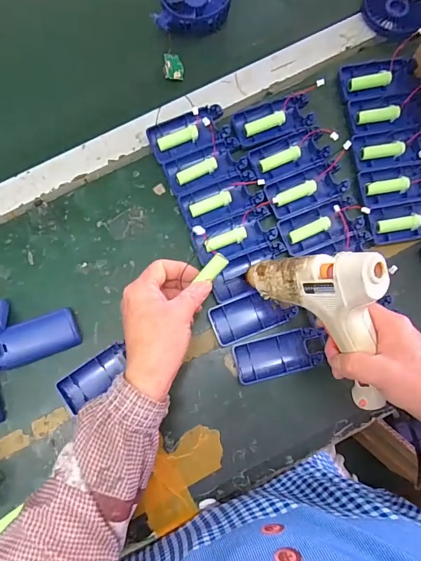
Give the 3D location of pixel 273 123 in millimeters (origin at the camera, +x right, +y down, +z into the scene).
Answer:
(75, -185, 475)

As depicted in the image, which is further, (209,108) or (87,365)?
(209,108)

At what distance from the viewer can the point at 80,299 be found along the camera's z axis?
17.26 inches

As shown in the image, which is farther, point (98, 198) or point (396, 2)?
point (396, 2)

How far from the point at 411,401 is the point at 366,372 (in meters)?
0.040

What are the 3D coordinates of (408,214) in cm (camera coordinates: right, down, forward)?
(22.7, -7.5, 45.3)

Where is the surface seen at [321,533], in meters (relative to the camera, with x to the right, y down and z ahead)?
(0.077, 0.175, 0.253)

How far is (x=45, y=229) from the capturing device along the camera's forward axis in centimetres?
45.4

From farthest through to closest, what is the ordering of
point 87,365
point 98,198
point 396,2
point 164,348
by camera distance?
point 396,2 > point 98,198 > point 87,365 > point 164,348

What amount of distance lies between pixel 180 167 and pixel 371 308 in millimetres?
266

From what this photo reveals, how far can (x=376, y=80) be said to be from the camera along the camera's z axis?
1.592 ft

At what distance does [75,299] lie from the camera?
17.26 inches

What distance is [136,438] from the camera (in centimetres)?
29.7

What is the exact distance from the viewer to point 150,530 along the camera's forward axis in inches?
15.11

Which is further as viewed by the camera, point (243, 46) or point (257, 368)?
point (243, 46)

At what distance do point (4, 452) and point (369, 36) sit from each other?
655 millimetres

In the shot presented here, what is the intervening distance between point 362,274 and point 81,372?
30.2 cm

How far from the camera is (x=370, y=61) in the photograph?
48.9 cm

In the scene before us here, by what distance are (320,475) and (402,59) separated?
0.497 meters

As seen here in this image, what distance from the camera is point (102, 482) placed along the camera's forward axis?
28.2 cm

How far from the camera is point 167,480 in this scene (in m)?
0.395

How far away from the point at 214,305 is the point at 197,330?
0.112 ft

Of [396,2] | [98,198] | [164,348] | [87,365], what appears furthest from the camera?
[396,2]
